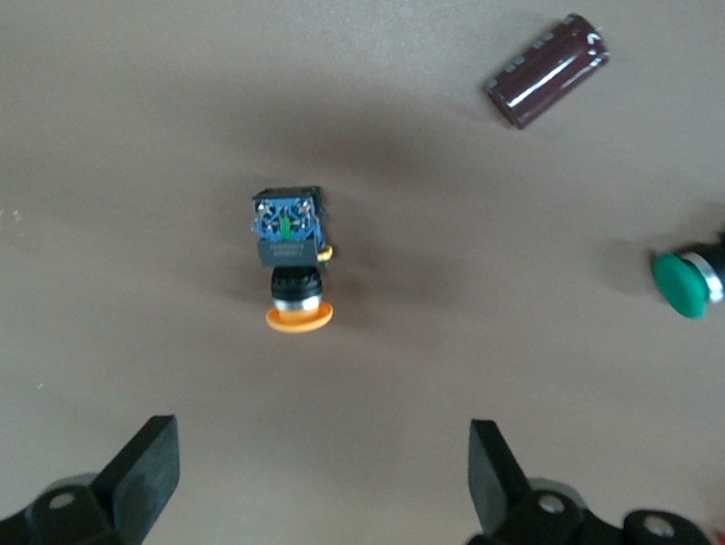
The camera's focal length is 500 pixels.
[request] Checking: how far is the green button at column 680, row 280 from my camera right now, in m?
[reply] 0.267
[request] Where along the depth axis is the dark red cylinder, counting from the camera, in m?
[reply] 0.229
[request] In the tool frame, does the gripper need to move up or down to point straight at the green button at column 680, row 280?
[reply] up
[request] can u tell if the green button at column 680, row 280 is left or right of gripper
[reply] right
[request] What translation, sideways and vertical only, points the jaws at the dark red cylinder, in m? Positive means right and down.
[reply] (0.109, -0.143)
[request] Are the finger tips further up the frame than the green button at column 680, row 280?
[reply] no
